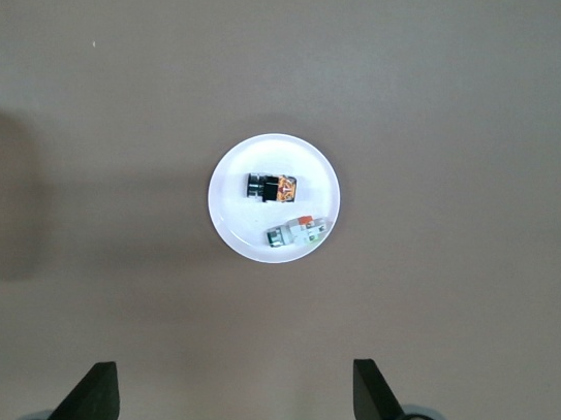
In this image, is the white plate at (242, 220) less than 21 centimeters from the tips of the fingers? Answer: No
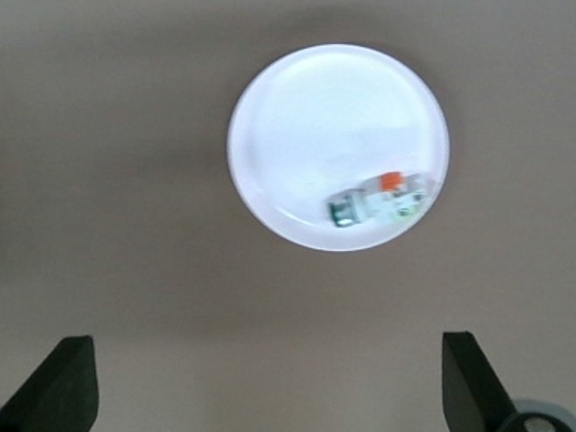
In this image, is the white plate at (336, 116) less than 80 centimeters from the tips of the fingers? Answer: Yes
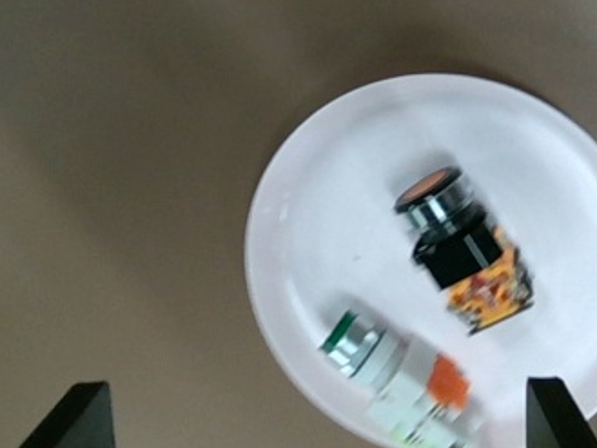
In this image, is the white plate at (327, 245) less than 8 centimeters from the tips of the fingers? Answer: No
